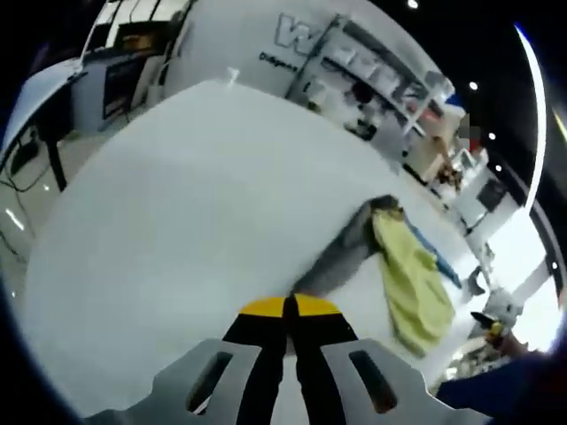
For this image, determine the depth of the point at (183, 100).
~397 mm
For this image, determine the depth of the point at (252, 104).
~590 mm
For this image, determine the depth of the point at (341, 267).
~251 mm
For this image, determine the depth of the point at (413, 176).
~1413 mm
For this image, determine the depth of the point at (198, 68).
~1683 mm
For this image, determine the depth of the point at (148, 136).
~251 mm
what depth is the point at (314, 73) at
~1846 mm
